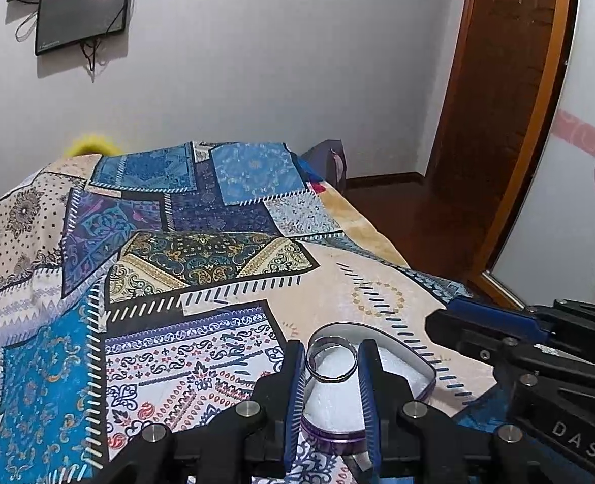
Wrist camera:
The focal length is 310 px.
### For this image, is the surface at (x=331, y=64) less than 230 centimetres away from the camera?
Yes

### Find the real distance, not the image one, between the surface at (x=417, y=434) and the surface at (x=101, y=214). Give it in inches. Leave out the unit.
22.0

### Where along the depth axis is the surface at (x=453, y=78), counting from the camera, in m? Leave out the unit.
1.689

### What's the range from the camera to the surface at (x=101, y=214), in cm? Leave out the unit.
46.8

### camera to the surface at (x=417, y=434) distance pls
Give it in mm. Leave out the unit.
63

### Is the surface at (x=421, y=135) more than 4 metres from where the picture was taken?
No

